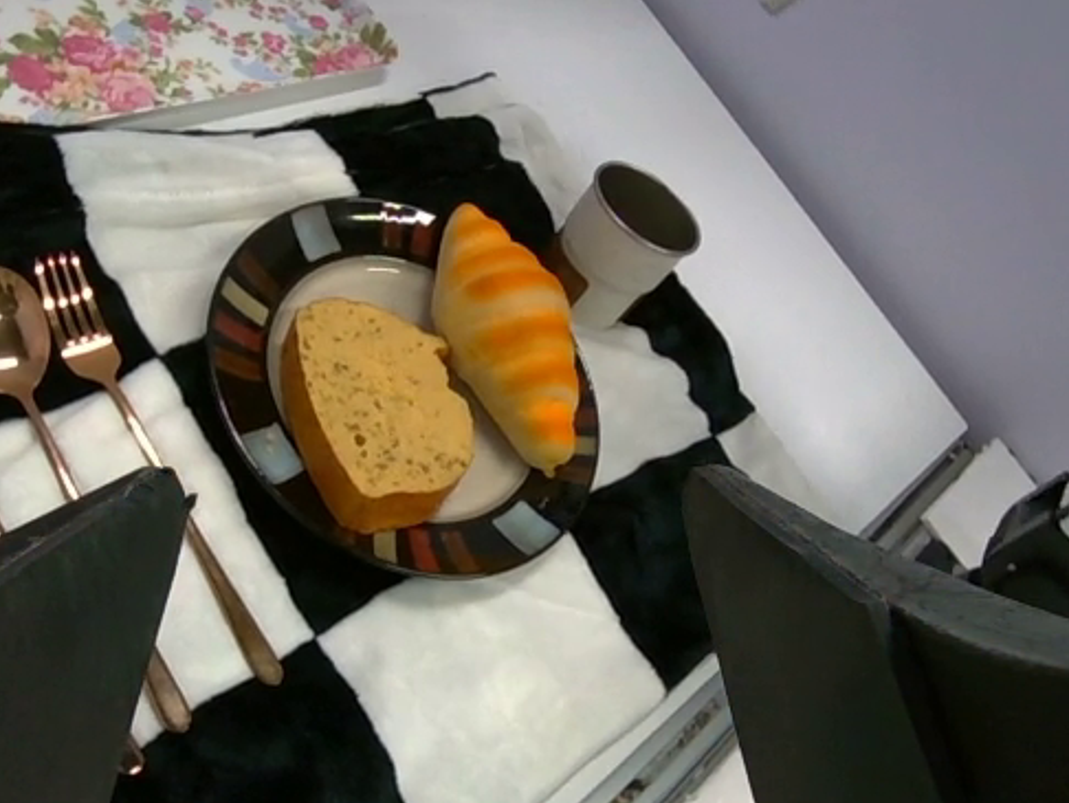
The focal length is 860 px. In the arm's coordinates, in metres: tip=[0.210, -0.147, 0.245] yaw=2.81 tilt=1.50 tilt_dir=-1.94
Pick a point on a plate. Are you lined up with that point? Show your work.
Plate: pixel (353, 247)
Going straight down, the gripper lands at: (155, 744)
Offset right in the picture ≈ 0.053 m
Offset up in the picture ≈ 0.264 m
Picture right, in the arm's axes = (cos(yaw), sin(yaw)) = (cos(2.81), sin(2.81)) = (-0.946, 0.326)
Picture up, in the arm's axes = (-sin(yaw), cos(yaw)) = (-0.326, -0.946)
Move = offset right × picture right + offset up × picture up = 0.053 × (-0.946, 0.326) + 0.264 × (-0.326, -0.946) = (-0.136, -0.232) m
Goal = tip + move = (0.210, -0.147) + (-0.136, -0.232) = (0.074, -0.379) m
Distance to move = √((-0.136)² + (-0.232)²) = 0.269 m
Lined up (within 0.02 m)? 0.269 ≥ 0.02, so no
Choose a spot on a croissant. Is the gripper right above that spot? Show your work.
Croissant: pixel (498, 306)
Going straight down, the gripper lands at: (155, 744)
Offset right in the picture ≈ 0.121 m
Offset up in the picture ≈ 0.217 m
Picture right, in the arm's axes = (cos(yaw), sin(yaw)) = (cos(2.81), sin(2.81)) = (-0.946, 0.326)
Picture up, in the arm's axes = (-sin(yaw), cos(yaw)) = (-0.326, -0.946)
Move = offset right × picture right + offset up × picture up = 0.121 × (-0.946, 0.326) + 0.217 × (-0.326, -0.946) = (-0.185, -0.166) m
Goal = tip + move = (0.210, -0.147) + (-0.185, -0.166) = (0.025, -0.313) m
Distance to move = √((-0.185)² + (-0.166)²) = 0.249 m
Lined up (within 0.02 m)? 0.249 ≥ 0.02, so no
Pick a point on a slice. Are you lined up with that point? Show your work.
Slice: pixel (381, 427)
Going straight down, the gripper lands at: (155, 744)
Offset right in the picture ≈ 0.070 m
Offset up in the picture ≈ 0.143 m
Picture right, in the arm's axes = (cos(yaw), sin(yaw)) = (cos(2.81), sin(2.81)) = (-0.946, 0.326)
Picture up, in the arm's axes = (-sin(yaw), cos(yaw)) = (-0.326, -0.946)
Move = offset right × picture right + offset up × picture up = 0.070 × (-0.946, 0.326) + 0.143 × (-0.326, -0.946) = (-0.113, -0.112) m
Goal = tip + move = (0.210, -0.147) + (-0.113, -0.112) = (0.097, -0.259) m
Distance to move = √((-0.113)² + (-0.112)²) = 0.159 m
Lined up (within 0.02 m)? 0.159 ≥ 0.02, so no
